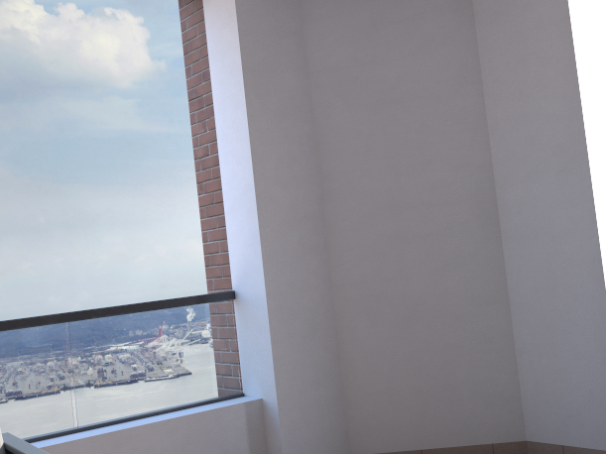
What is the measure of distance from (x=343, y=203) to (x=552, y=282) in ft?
4.11

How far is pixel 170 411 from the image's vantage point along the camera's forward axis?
189 inches

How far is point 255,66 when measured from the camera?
4.91 metres

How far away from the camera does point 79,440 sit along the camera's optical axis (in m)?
4.32

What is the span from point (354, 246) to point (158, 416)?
1.42m

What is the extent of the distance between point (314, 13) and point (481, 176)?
1363mm

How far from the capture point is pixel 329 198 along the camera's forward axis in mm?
5081

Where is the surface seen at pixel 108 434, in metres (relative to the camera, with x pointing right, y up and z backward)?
(-0.95, -1.02, -4.40)

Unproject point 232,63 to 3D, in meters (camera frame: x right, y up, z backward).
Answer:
(-0.39, 0.92, -4.94)

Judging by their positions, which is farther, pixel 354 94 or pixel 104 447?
pixel 354 94

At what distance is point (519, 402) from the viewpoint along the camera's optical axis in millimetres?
4872

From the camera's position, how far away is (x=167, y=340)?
4836 millimetres

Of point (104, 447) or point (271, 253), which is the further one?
point (271, 253)

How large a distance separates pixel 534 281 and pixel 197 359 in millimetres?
1897

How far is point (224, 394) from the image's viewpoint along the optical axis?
5.01 metres

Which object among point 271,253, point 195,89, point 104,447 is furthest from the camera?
point 195,89

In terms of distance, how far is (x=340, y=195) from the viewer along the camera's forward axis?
5070 mm

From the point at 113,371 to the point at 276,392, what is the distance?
86 cm

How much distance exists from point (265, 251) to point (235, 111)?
0.81 metres

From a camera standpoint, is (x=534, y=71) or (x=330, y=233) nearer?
(x=534, y=71)

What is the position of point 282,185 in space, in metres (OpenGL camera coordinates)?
(-0.12, 0.23, -4.94)

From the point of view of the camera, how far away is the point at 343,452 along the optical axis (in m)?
5.01

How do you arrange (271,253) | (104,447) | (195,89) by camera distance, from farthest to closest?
(195,89), (271,253), (104,447)
